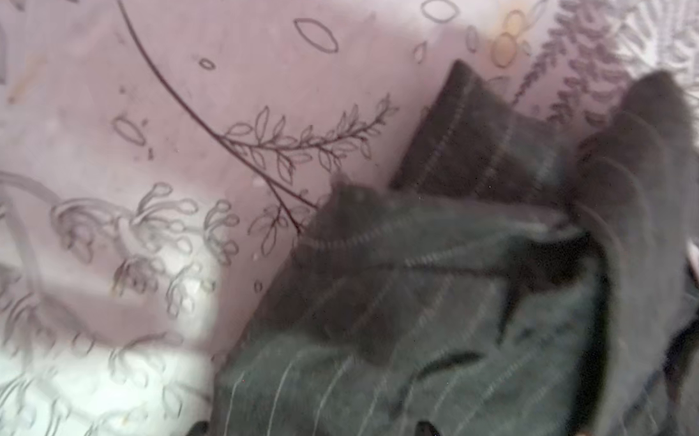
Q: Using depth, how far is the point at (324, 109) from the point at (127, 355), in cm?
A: 7
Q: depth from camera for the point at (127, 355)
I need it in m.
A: 0.10
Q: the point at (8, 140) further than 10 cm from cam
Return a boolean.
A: False
